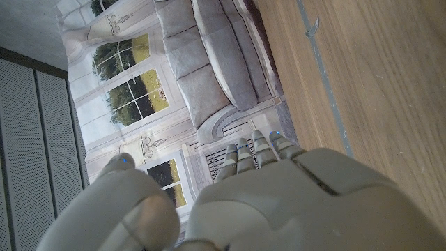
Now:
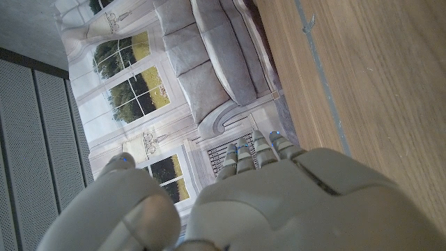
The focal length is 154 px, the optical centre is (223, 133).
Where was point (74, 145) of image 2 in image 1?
[73, 146]
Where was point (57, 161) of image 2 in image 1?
[55, 162]
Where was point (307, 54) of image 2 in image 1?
[310, 59]
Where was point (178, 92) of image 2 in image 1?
[177, 95]
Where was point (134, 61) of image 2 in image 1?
[134, 63]
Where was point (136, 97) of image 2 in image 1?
[134, 99]
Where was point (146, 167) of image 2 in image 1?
[143, 171]
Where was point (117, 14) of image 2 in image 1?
[118, 17]
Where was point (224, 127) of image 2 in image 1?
[223, 132]
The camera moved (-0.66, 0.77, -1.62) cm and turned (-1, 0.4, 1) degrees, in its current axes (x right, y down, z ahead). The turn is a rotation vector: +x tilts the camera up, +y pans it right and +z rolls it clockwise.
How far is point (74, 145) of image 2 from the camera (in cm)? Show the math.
Match in image 1: (73, 146)
Lens distortion: small
With the camera's turn undone = (73, 146) rotated by (1, -0.4, -1) degrees = (71, 146)
Disparity in x = 71 − 74 = -3 px, too small to triangulate
Depth by eye ≈ 121.9 cm
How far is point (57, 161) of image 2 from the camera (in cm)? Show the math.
Match in image 1: (55, 162)
Lens distortion: small
With the camera's turn undone = (55, 162) rotated by (1, -0.4, -1) degrees = (54, 162)
Disparity in x = 54 − 57 = -3 px, too small to triangulate
Depth by eye ≈ 110.2 cm
